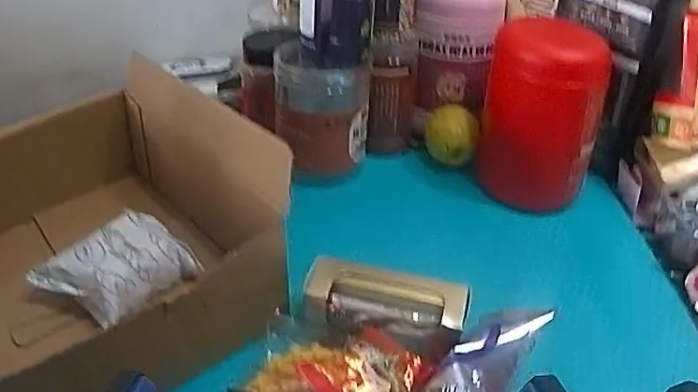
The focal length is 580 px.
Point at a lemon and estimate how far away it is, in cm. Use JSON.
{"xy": [451, 134], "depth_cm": 51.0}
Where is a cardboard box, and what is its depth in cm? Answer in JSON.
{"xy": [13, 378], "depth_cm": 23.8}
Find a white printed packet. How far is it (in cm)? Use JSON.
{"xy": [127, 260], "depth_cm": 36.7}
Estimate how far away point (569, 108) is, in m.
0.415
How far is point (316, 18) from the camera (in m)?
0.416
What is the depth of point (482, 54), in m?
0.513
